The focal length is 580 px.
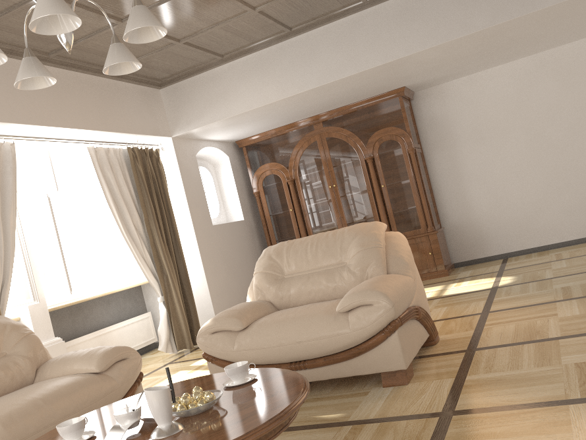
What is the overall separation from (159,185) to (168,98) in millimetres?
996

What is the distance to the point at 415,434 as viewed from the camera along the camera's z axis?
8.08ft

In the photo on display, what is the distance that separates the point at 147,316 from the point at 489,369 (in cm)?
455

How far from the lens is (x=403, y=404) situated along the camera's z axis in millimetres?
2873

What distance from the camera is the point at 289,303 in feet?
13.0

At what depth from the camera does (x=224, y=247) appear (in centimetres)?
707

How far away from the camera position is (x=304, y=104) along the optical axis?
657 cm

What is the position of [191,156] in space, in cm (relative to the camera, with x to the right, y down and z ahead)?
(-119, -75, 687)

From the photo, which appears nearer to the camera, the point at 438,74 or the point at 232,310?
the point at 232,310

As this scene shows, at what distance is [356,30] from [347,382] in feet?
11.7

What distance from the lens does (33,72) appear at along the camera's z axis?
2.37m

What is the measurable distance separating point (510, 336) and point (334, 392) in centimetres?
118

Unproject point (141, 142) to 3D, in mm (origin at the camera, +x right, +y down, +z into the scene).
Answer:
(-1667, -855, 6452)

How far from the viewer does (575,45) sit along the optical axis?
6717mm

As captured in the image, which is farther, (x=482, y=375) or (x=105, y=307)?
(x=105, y=307)

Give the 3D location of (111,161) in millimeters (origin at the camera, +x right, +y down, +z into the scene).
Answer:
(-1819, -587, 5869)

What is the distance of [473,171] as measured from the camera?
7265mm

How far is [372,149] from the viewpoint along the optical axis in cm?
716

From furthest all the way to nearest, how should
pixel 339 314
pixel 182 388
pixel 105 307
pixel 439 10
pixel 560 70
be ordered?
pixel 560 70 → pixel 105 307 → pixel 439 10 → pixel 339 314 → pixel 182 388

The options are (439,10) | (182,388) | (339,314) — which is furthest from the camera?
(439,10)

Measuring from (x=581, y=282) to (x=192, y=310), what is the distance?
3.80m

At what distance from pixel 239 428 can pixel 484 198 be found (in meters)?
6.03

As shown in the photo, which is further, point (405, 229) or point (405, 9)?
point (405, 229)
